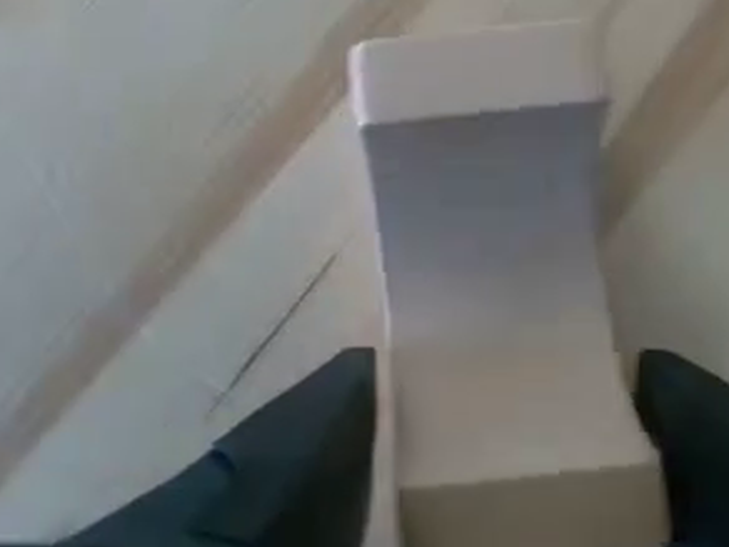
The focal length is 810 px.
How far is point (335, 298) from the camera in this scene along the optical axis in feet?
0.397

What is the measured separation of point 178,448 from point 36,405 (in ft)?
0.073

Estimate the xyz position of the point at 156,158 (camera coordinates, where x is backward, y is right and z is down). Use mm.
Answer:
(-126, -31, -17)

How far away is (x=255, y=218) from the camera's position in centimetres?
12.3

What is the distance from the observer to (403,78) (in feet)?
0.303

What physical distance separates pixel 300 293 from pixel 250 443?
45 mm

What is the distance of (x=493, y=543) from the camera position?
0.087 metres

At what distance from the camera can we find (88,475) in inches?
4.82

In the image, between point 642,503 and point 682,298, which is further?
point 682,298

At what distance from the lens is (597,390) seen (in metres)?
0.095

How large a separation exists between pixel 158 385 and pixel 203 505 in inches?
2.29

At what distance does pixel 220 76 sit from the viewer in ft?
0.413

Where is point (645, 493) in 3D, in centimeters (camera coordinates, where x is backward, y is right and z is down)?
(-8.7, 3.1, 2.4)

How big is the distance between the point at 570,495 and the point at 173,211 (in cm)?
7.2

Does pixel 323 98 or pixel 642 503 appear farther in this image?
pixel 323 98

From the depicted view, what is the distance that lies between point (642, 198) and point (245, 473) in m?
0.074

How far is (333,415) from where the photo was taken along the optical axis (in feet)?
0.279

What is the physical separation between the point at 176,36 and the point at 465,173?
57mm

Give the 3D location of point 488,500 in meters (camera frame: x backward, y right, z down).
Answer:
(-0.086, 0.013, 0.024)

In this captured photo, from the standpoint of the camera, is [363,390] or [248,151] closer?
[363,390]

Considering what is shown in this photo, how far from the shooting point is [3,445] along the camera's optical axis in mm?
124
